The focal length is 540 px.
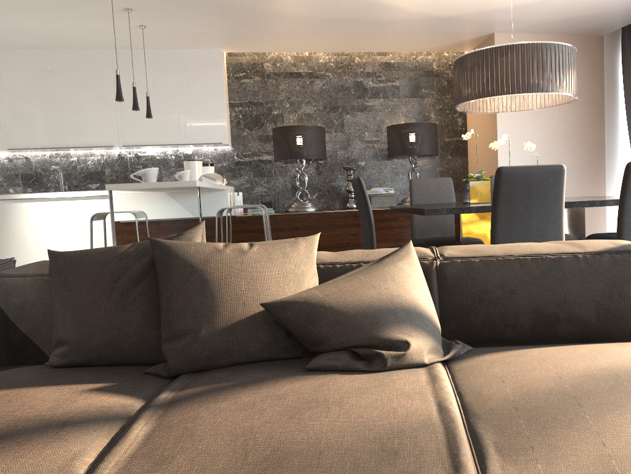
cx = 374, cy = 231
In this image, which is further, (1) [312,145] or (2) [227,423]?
(1) [312,145]

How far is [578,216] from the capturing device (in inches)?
146

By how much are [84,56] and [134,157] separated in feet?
3.73

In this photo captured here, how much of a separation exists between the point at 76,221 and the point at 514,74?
4.51 metres

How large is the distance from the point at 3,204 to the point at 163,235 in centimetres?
153

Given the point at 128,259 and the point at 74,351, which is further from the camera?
the point at 128,259

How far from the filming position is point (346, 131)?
21.5ft

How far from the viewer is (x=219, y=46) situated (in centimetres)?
584

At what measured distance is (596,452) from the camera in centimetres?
93

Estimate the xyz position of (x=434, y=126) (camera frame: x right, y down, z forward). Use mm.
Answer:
(673, -1191, 6170)

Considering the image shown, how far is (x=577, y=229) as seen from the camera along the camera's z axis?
12.2ft

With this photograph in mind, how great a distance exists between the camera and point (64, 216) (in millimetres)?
5441

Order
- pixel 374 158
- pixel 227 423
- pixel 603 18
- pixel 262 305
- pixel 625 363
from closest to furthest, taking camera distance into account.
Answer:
1. pixel 227 423
2. pixel 625 363
3. pixel 262 305
4. pixel 603 18
5. pixel 374 158

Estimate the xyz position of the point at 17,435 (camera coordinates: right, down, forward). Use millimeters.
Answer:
(-692, 393, 1048)

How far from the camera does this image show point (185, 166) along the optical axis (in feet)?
18.8

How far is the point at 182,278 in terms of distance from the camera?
1445 mm

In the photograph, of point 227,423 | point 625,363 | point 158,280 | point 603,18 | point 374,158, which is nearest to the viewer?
point 227,423

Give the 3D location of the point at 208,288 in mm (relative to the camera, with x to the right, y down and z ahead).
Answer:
(-439, 150, 1429)

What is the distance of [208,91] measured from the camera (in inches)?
233

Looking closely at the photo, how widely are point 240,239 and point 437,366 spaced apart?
185 inches

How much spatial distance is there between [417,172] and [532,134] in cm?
135

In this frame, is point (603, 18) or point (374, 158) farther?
point (374, 158)

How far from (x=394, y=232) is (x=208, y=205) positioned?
2.00 metres
